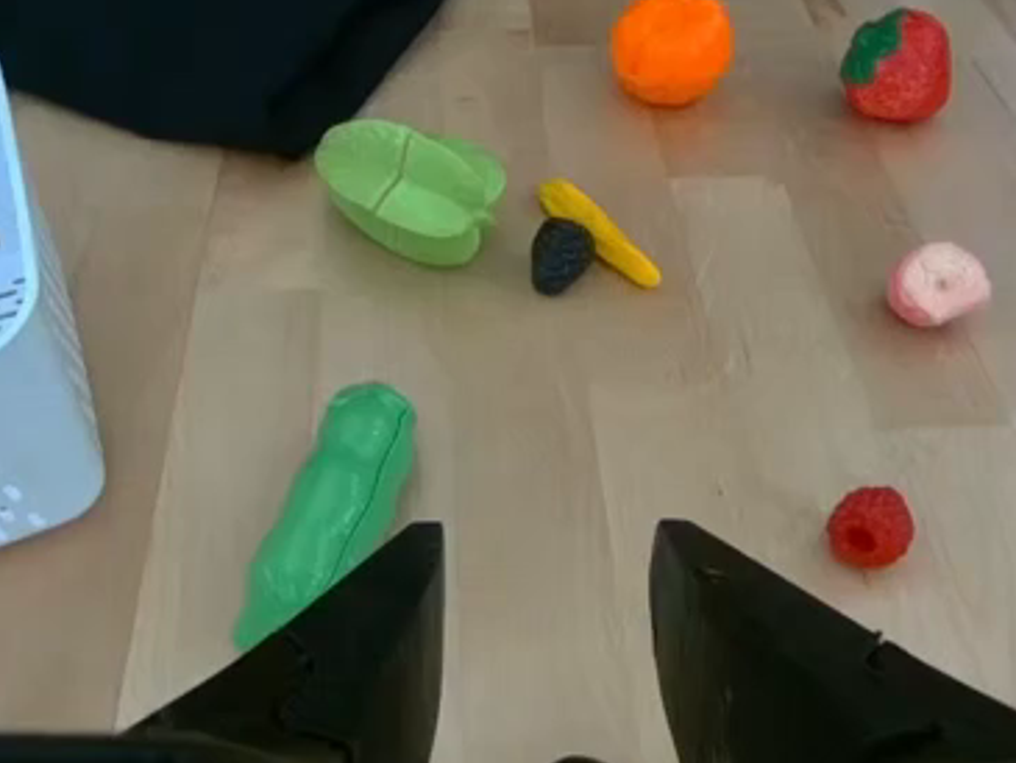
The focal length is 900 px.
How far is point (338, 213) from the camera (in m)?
0.36
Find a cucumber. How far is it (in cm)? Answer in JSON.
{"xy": [335, 519], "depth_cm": 24.6}
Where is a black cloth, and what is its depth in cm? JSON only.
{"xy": [204, 18], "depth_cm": 41.4}
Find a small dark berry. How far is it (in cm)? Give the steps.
Pixel: (563, 252)
Edges: (563, 221), (563, 290)
Apparent span = 290 − 221 = 69 px
True span ≈ 2.6 cm
Distance = focal length × true span / apparent span = 900 × 2.6 / 69 = 33.9 cm
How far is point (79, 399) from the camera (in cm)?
26.0
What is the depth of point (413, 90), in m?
0.41
